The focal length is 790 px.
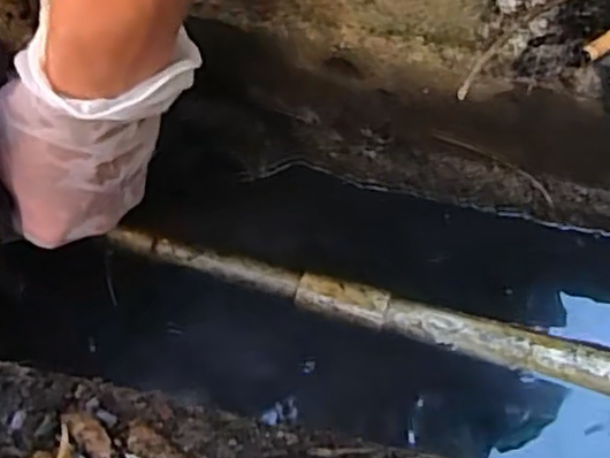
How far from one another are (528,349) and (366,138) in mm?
149

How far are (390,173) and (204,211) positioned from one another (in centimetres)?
12.0

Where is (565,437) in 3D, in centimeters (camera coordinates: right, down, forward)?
(13.9, 11.1, 40.5)

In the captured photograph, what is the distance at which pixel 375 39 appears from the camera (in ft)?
1.160

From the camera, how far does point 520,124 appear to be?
1.262 ft

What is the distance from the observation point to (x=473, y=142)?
1.374 ft

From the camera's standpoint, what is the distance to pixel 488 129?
0.401 metres

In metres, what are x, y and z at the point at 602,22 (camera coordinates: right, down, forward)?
(0.137, -0.095, 0.351)

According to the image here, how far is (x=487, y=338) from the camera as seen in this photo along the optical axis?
0.427 meters

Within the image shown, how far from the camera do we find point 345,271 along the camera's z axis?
1.524ft

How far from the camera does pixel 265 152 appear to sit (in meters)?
0.478

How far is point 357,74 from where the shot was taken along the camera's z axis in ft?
1.254

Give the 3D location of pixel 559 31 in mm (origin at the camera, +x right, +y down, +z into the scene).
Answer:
(117, -90, 351)

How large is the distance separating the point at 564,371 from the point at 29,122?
0.945 ft

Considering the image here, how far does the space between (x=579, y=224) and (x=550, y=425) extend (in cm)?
11.5

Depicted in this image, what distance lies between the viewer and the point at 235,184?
487 millimetres

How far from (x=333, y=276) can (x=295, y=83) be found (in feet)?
0.366
